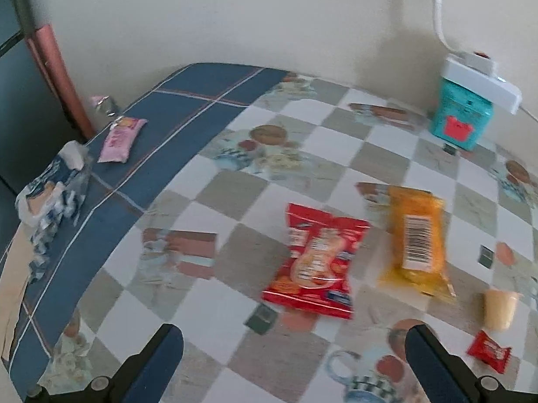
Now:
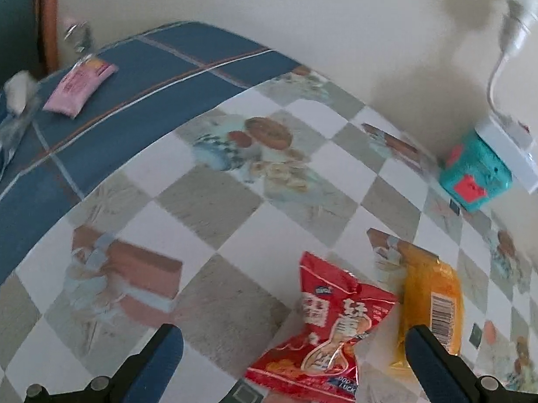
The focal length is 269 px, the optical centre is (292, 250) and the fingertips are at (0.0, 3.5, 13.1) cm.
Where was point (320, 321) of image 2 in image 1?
[299, 243]
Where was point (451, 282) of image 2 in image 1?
[425, 204]
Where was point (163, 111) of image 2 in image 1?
[188, 141]
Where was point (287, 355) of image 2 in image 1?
[283, 272]
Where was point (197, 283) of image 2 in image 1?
[227, 244]
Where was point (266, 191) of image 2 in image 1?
[270, 176]
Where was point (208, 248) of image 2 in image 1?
[233, 221]
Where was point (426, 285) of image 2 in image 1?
[402, 211]
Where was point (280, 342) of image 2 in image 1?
[280, 265]
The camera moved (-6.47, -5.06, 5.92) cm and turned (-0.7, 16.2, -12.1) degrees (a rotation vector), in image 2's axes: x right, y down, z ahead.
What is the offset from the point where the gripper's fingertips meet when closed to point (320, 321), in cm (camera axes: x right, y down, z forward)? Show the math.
In image 1: (299, 243)
Lens distortion: small
With the camera's turn undone = (299, 243) rotated by (0.7, -16.2, 12.1) degrees = (224, 233)
Parallax in x = 224 − 320 = -96 px
Pixels from centre = 224 − 292 = -68 px
Depth = (focal length × move right − pixels from centre × move ahead) ÷ parallax = (269 × (-6.47) − (-68) × 5.92) ÷ (-96) = (-1740.43 − (-402.56)) ÷ (-96) = -1337.87 ÷ (-96) = 13.9 cm
Right of the camera = (x − centre x) × depth ÷ focal length = (320 − 292) × 13.9 ÷ 269 = 1.4 cm
Down from the camera = (y − centre y) × depth ÷ focal length = (321 − 250) × 13.9 ÷ 269 = 3.7 cm
From the fingertips = (right, down, depth) − fingertips = (1.4, 3.7, 13.9) − (0.0, 3.5, 13.1) = (1.4, 0.2, 0.8) cm
Is that point where the fingertips would close? maybe
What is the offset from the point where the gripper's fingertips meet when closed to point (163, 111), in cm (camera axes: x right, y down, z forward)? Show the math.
In image 1: (188, 141)
Lens distortion: too large to triangulate
Depth ≈ 22.3 cm
Right of the camera ≈ -13.1 cm
Down from the camera ≈ -14.2 cm
From the fingertips = (right, down, depth) − fingertips = (-13.1, -14.2, 22.3) − (0.0, 3.5, 13.1) = (-13.1, -17.7, 9.2) cm
Is that point where the fingertips would close? no
